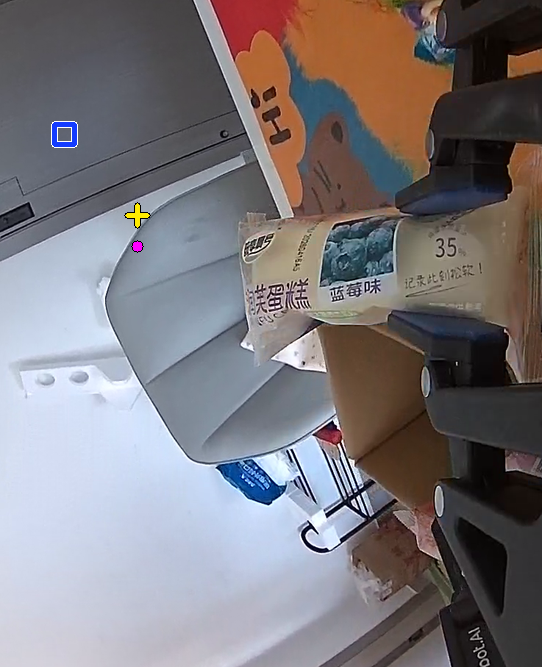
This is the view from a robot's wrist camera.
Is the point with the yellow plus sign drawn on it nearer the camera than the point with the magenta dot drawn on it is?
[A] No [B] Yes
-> [A] No
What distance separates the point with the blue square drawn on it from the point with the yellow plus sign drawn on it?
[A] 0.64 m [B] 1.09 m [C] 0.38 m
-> [C] 0.38 m
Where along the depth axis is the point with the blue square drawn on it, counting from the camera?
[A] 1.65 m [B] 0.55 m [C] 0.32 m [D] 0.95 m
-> [A] 1.65 m
